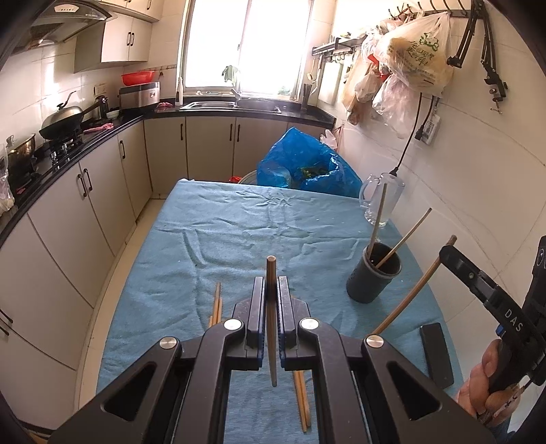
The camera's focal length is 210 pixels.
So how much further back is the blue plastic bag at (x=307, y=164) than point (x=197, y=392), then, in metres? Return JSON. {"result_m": 0.864}
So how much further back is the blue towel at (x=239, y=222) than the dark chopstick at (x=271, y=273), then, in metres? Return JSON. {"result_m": 0.384}
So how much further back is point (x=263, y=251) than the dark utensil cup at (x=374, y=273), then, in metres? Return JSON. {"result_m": 0.125}
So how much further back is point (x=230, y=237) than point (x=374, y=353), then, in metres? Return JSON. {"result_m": 0.404}
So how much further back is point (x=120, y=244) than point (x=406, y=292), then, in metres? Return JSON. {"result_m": 0.762}
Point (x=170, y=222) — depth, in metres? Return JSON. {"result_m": 0.466}
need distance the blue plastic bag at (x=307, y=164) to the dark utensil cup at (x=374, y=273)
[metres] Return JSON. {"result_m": 0.691}
